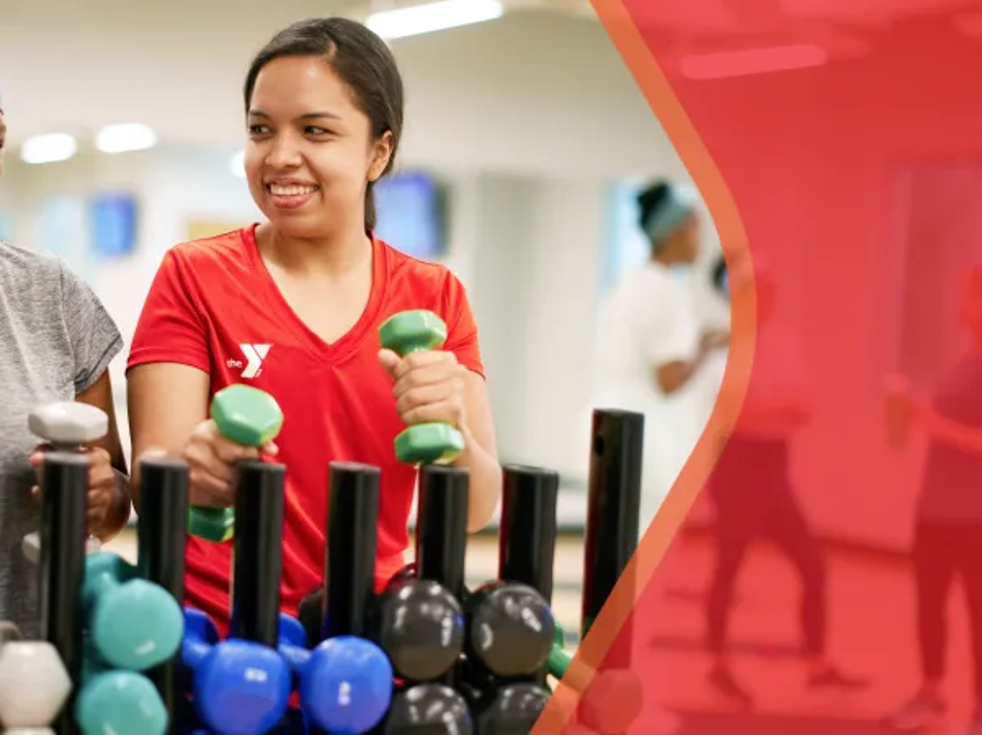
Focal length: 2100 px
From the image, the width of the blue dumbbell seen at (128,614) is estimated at 0.3 ft.
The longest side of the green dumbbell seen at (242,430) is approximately 0.5 ft.
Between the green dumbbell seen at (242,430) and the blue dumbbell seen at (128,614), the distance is 0.8 ft.
